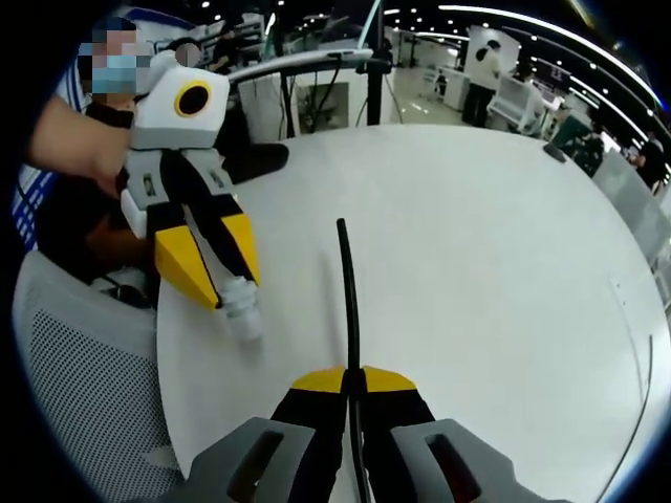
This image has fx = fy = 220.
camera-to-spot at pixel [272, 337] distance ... 14.4 centimeters
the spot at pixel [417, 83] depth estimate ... 325.1 centimeters
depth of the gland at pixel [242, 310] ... 10.0 centimeters
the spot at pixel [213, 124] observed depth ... 12.6 centimeters
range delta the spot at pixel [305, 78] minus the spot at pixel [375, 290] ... 89.0 centimeters
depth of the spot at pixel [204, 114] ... 11.3 centimeters
